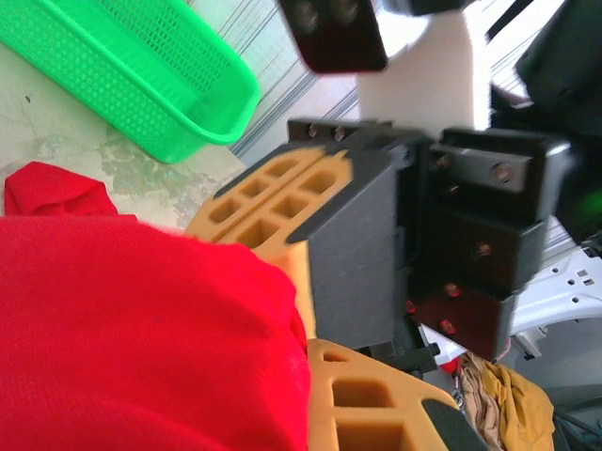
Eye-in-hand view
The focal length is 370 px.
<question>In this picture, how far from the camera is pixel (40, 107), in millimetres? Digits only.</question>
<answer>395</answer>
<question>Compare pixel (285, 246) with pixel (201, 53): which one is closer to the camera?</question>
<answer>pixel (285, 246)</answer>
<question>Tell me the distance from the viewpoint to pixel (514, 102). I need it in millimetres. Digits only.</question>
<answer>160</answer>
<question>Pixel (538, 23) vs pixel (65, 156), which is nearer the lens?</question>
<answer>pixel (65, 156)</answer>
